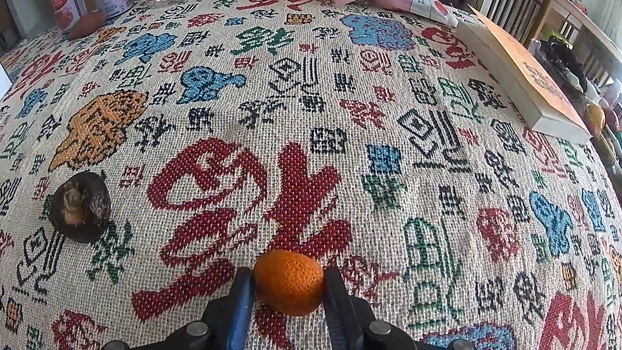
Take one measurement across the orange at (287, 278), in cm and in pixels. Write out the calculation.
True size ≈ 2.7 cm
Edge pixels: (281, 313), (293, 251)
Apparent size = sqrt((293 - 281)^2 + (313 - 251)^2) = 63 px
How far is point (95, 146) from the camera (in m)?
0.181
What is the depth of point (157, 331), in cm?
11.9
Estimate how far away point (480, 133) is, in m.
0.187
